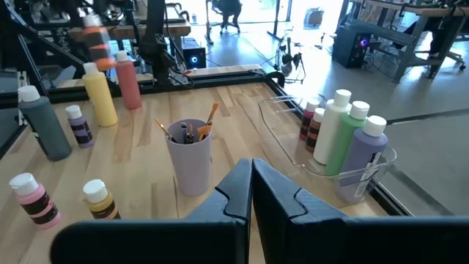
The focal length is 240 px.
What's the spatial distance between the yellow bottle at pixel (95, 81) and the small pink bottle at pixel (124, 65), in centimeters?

About 10.3 cm, straight-line.

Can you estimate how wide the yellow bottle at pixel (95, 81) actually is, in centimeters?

That'd be about 4.8 cm.

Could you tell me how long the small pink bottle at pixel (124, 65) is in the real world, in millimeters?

Approximately 165 mm.

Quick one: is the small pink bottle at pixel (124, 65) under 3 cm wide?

No.

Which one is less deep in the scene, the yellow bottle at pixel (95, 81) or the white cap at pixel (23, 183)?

The white cap.

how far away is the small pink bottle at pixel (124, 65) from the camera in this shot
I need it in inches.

About 25.1 in.

